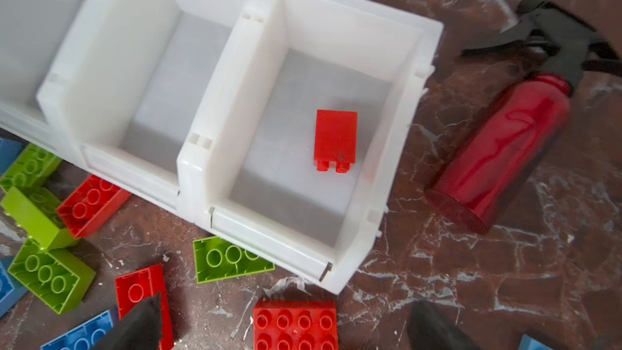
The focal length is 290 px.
Query: Which side of the green brick at column 53, row 274 is the inner side, facing the red lego at column 295, row 327, in the image, left or right?
1. right
2. left
Result: 1. right
Query: Taking min over x of the image's centre point and the green brick at column 53, row 274, which would be picked, the centre or the object?
1. the object
2. the centre
Result: 1. the object
